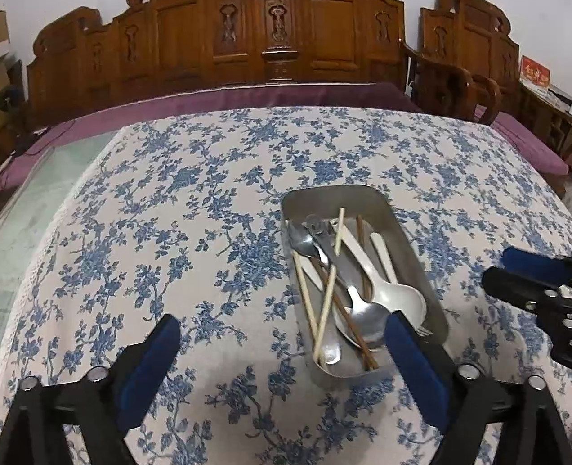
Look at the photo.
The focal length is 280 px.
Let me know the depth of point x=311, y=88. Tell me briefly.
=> Looking through the camera, point x=311, y=88 is about 1036 mm away.
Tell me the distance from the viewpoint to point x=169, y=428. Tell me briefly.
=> The z-distance from the camera to point x=169, y=428 is 182 mm.
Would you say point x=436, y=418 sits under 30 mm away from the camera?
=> No.
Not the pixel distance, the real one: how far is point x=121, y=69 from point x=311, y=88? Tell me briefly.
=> distance from point x=121, y=69 to point x=311, y=88 is roughly 942 mm
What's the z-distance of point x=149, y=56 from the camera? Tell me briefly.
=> Looking through the camera, point x=149, y=56 is about 1006 mm away.
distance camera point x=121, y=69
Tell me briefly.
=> Point x=121, y=69 sits 1017 mm from the camera.
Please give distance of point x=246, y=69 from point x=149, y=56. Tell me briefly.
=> Measured point to point, point x=246, y=69 and point x=149, y=56 are 488 mm apart.
